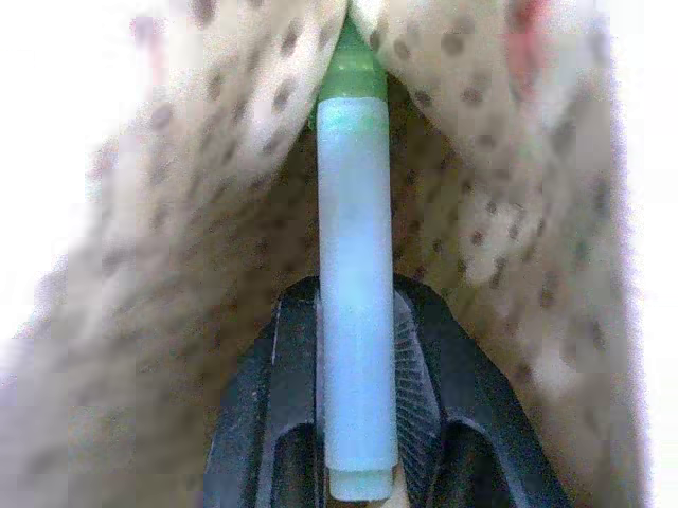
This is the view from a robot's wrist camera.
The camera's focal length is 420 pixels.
Prompt: How far back from the lens is the green marker at (354, 285) in inches? Just the number.
Response: 3.1

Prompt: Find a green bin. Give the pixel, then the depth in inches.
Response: No green bin in view.

